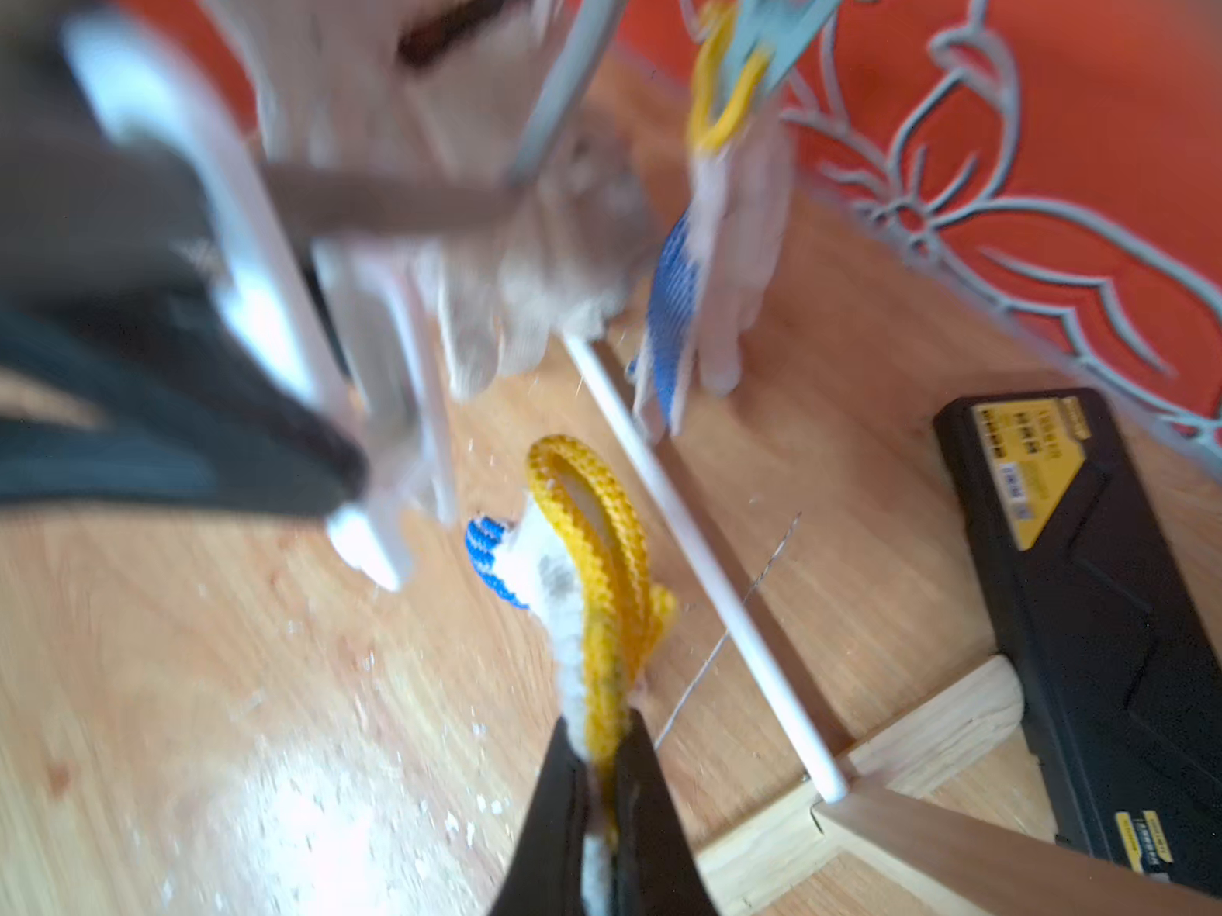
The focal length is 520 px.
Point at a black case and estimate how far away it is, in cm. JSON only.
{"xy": [1135, 724], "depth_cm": 24.6}
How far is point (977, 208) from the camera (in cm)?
34.7
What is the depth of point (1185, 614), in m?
0.26
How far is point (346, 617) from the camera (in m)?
0.31
